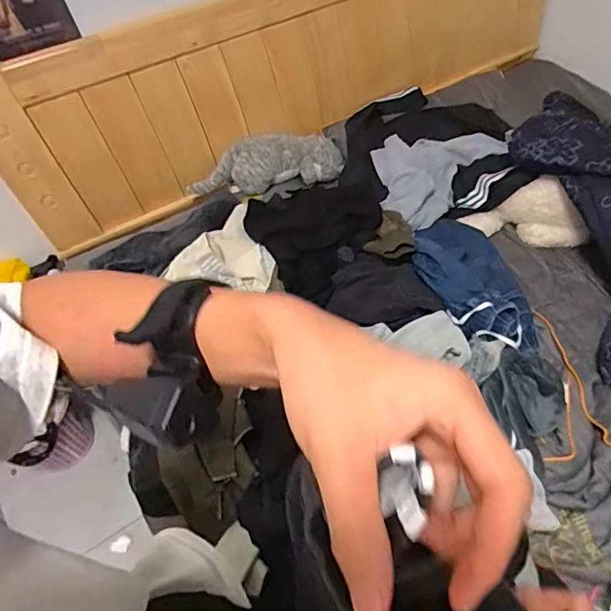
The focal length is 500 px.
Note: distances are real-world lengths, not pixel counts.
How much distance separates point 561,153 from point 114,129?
45.24 inches

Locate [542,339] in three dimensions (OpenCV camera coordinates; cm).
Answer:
(54.0, 7.6, 109.0)

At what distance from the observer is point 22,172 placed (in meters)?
1.331

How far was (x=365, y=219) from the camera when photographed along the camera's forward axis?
116.9cm

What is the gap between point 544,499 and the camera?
2.781 feet

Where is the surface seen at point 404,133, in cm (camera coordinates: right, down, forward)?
(32.3, -55.6, 155.1)

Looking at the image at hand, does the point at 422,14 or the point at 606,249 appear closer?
the point at 606,249

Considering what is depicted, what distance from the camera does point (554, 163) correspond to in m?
1.147

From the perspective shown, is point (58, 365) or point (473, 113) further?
point (473, 113)

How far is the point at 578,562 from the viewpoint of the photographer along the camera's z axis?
2.712 ft

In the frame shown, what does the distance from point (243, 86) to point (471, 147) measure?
0.700 metres

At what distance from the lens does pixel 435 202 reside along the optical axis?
1.325m

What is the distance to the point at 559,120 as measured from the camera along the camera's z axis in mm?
1171

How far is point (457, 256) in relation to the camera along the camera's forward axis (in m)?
1.186

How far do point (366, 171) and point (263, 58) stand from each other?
43.5 cm

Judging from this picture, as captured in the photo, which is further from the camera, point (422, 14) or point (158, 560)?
point (422, 14)

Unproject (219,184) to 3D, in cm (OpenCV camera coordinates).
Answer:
(-24.0, -35.7, 148.6)

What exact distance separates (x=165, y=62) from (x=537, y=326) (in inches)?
45.34

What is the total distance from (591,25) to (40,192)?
6.132 ft

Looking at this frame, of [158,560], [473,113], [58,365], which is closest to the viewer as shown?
[58,365]

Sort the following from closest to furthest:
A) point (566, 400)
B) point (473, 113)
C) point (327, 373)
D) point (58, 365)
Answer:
point (327, 373) → point (58, 365) → point (566, 400) → point (473, 113)

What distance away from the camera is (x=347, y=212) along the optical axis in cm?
115.7

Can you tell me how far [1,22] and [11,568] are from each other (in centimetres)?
123.6
